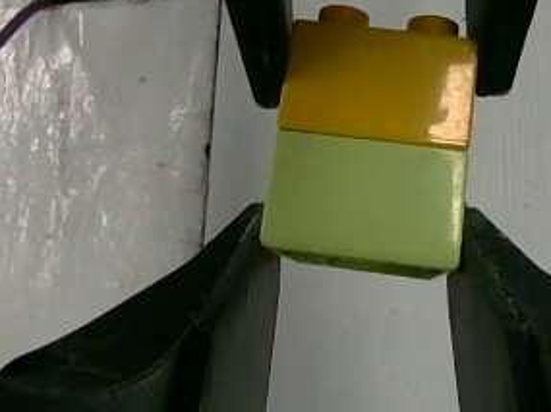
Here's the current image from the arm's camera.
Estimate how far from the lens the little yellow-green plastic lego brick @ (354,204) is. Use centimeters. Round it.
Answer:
12
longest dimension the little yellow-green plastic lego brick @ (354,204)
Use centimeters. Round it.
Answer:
3
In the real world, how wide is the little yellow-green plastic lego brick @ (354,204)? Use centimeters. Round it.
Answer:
2
